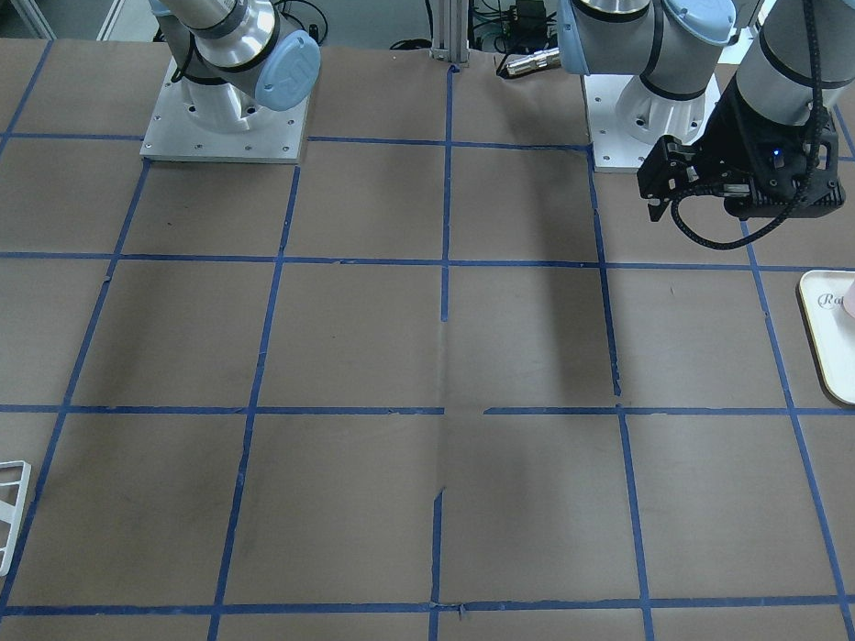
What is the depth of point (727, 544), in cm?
78.3
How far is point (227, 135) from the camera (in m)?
1.053
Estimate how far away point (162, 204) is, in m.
0.998
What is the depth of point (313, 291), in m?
0.937
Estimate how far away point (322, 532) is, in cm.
77.0
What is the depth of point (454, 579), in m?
0.749
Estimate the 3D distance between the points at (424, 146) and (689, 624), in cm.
81.0
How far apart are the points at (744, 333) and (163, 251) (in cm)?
86.8
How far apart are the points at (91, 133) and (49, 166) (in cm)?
8.7
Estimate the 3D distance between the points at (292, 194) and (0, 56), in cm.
64.1
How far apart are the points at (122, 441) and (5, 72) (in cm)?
77.5
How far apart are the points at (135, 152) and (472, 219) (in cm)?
56.6
